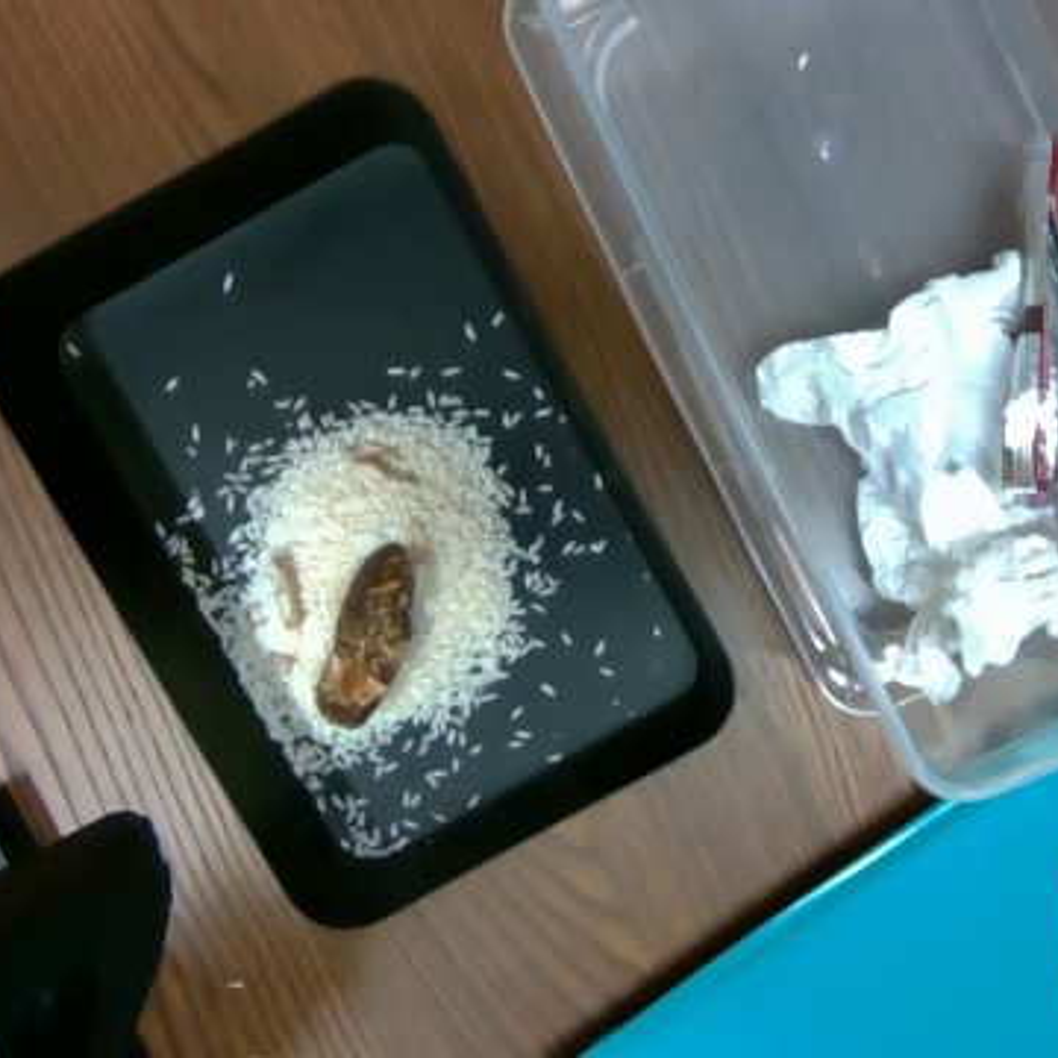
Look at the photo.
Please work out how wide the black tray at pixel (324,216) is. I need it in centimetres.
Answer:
19.3
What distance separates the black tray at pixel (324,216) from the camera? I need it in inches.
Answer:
14.5
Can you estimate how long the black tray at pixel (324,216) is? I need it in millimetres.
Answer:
282
